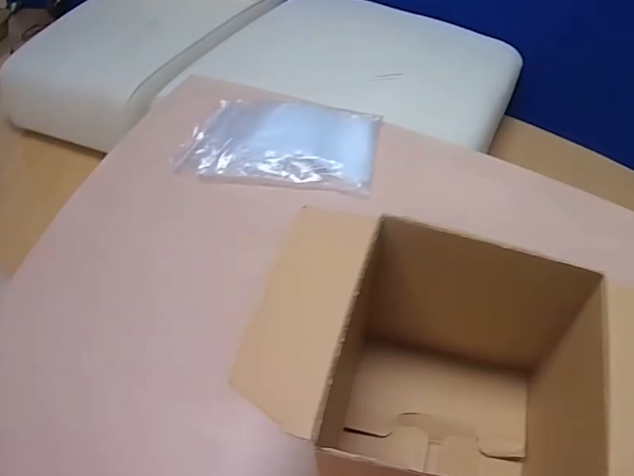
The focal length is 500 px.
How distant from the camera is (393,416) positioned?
1.188 feet

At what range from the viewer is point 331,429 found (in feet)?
1.117

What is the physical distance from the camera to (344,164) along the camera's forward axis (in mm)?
531

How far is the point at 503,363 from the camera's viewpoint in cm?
39.2

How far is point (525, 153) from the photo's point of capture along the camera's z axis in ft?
5.636

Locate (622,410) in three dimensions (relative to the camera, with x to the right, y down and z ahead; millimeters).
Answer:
(161, 92, 217)

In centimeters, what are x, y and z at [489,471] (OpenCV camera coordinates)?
(12.6, 18.1, 33.4)

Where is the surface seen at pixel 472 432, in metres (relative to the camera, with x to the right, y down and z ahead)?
(0.117, 0.153, 0.352)

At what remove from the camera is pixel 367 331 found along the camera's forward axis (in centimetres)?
39.5

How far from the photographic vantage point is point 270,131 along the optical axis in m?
0.564

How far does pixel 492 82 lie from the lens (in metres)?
1.448

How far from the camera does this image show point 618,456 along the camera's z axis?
0.656 feet
